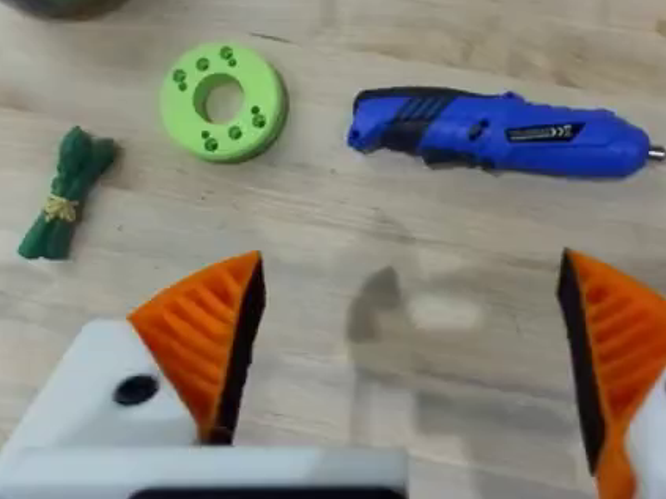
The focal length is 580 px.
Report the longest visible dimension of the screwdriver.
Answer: ~7.9 inches
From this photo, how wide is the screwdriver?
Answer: ~2.0 inches
